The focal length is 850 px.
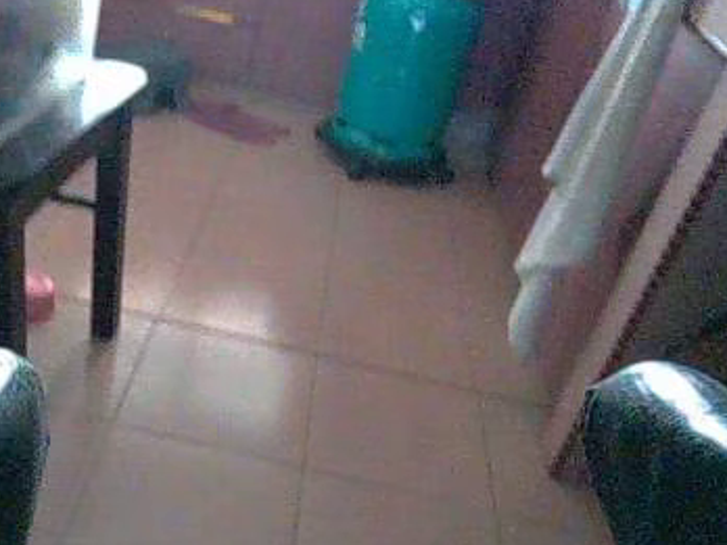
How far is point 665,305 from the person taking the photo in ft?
3.431

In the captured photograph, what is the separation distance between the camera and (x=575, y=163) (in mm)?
1179

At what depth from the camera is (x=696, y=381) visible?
0.309 ft

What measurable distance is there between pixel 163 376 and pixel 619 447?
107.6 centimetres

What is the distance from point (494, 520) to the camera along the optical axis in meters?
1.041

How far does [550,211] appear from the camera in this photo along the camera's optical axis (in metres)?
1.201

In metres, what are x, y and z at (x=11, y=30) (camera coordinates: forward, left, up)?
(0.812, 0.345, 0.239)

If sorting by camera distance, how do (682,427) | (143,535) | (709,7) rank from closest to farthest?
1. (682,427)
2. (143,535)
3. (709,7)

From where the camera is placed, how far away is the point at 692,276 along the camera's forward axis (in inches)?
40.62

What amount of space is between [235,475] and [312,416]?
6.19 inches

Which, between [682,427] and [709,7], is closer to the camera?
[682,427]

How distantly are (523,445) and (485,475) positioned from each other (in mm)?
93

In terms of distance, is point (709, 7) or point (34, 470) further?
point (709, 7)

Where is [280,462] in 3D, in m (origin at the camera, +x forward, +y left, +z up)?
(1.039, 0.102, -0.239)

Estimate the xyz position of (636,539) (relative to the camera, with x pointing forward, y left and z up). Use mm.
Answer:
(92, -29, -29)

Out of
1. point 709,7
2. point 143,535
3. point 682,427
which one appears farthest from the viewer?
point 709,7

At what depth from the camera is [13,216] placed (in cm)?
76.3

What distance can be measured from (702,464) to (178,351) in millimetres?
1133

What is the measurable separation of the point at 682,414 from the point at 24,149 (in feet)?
2.665

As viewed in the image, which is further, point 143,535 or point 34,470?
point 143,535

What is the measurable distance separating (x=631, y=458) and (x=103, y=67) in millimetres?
1019

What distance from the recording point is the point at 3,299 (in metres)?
0.808

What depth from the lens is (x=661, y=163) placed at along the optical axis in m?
1.091
